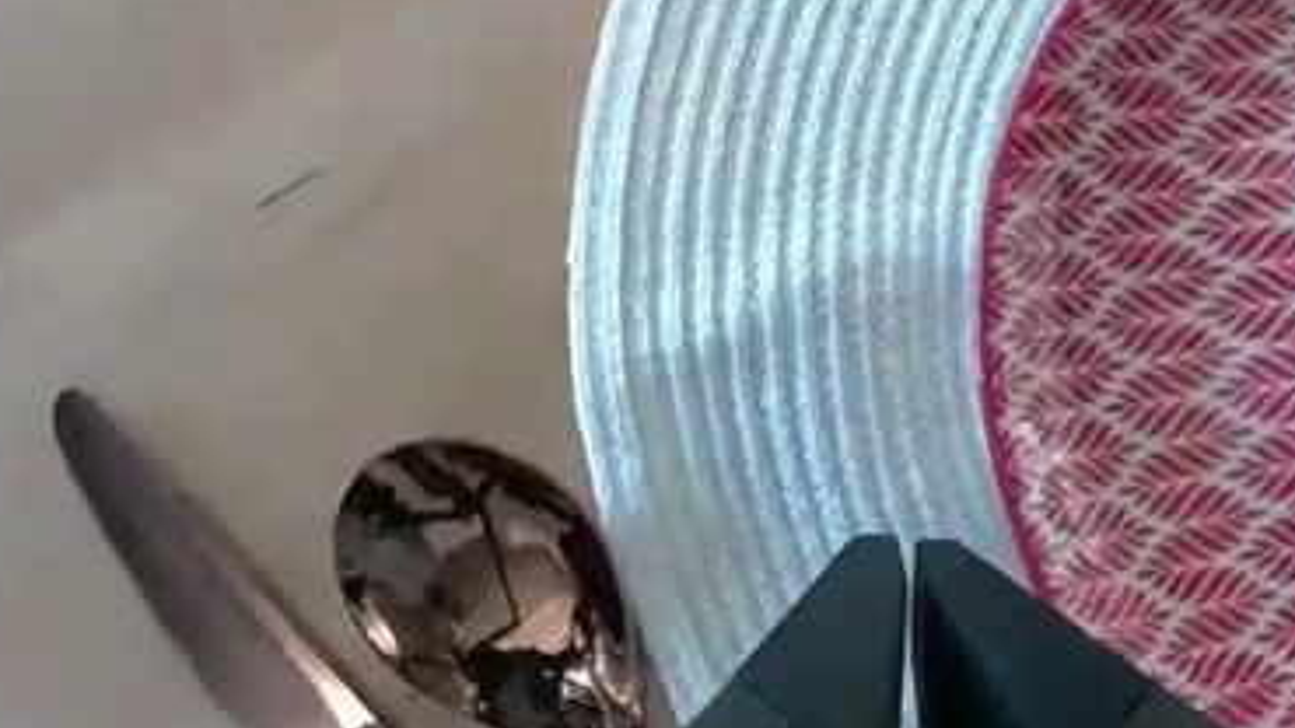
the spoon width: 2 in.
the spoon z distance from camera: 7 in.
